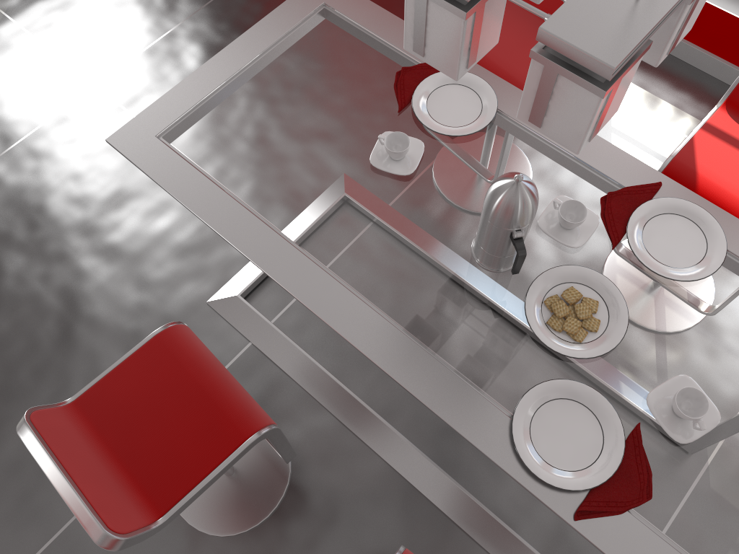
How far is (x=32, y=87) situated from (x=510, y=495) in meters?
2.79

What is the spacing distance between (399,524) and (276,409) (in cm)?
59

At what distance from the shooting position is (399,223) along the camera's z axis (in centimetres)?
147

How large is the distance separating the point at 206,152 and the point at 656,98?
221cm

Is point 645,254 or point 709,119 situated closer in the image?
point 645,254

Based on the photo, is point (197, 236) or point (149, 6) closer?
point (197, 236)

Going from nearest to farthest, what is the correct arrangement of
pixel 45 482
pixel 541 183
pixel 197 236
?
1. pixel 541 183
2. pixel 45 482
3. pixel 197 236

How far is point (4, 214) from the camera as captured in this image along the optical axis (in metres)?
2.72

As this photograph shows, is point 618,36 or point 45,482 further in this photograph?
point 45,482

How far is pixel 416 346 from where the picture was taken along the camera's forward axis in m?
1.34

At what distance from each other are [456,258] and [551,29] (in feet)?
2.42

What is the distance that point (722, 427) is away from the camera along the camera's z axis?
1245 millimetres

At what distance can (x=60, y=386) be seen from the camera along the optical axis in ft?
7.76

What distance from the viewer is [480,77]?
1645 millimetres

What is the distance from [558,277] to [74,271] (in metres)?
2.00

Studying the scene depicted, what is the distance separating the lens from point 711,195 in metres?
1.80

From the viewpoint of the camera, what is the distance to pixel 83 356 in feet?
7.93

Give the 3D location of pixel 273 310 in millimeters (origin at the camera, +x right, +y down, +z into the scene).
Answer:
(-373, 130, 2481)

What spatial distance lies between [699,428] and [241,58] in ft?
4.59

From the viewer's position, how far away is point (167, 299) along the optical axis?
251 centimetres

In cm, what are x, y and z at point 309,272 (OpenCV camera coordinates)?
(-13, -1, 142)

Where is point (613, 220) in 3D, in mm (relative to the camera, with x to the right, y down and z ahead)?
(554, -129, 1457)

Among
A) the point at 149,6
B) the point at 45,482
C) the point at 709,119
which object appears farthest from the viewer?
the point at 149,6
